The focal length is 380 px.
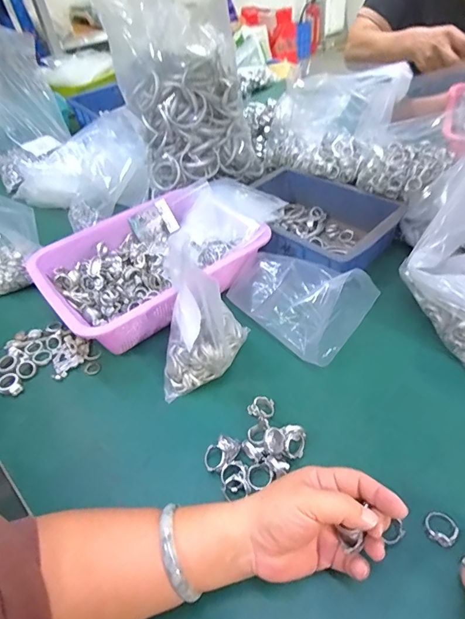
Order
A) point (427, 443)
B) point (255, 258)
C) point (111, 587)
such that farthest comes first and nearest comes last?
point (255, 258), point (427, 443), point (111, 587)

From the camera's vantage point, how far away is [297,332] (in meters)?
0.473

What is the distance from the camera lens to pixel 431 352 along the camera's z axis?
46.2 centimetres

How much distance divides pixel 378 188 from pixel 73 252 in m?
0.473

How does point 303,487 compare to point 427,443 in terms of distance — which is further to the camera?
point 427,443

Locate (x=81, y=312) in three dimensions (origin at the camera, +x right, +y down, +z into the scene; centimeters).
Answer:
(-20.7, 0.4, 52.3)

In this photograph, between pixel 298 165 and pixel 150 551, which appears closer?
pixel 150 551

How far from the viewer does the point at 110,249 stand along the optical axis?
0.596m

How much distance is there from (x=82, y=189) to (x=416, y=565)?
767 millimetres

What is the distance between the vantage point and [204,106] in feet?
2.067

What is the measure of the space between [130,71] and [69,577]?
0.703 m

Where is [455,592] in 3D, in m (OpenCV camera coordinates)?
(0.176, 0.223, 0.301)

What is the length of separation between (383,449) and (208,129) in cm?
56.0

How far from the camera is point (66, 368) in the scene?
494 millimetres

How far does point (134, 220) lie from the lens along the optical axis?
2.016 ft

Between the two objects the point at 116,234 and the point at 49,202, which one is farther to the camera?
the point at 49,202

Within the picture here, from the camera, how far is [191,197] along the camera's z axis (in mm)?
644

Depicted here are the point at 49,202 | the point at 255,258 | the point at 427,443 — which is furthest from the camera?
the point at 49,202

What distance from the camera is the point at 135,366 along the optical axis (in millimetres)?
495

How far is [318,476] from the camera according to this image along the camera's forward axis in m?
0.309

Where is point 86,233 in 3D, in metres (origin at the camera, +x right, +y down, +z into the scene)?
(-0.222, -0.116, 0.584)

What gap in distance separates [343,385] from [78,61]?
1461mm

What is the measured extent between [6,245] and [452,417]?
667 millimetres
